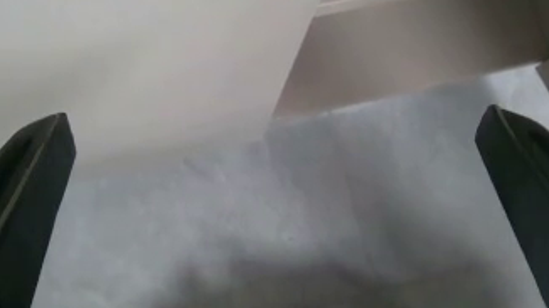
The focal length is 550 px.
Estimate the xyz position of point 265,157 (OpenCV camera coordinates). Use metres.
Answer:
(-0.013, 0.005, 0.735)

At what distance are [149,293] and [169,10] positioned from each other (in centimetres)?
46.8

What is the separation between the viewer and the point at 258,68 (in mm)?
441

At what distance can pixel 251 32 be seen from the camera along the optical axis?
1.224ft

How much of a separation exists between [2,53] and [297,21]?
0.617 feet

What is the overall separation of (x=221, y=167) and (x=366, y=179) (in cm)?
19.6

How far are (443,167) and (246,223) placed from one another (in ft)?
0.92

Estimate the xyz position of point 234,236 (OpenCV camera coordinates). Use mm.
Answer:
(-52, 107, 714)

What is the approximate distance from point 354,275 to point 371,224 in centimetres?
7.0

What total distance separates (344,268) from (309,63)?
10.78 inches

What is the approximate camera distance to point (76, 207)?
693mm

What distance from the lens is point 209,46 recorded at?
374 mm

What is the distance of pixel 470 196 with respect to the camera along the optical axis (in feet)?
2.52

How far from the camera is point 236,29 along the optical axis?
360 mm

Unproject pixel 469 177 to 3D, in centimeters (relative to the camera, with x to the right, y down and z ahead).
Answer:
(26.5, 3.2, 76.9)

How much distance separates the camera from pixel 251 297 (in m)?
0.71

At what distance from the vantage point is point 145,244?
697mm

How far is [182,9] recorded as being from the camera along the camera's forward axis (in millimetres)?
315
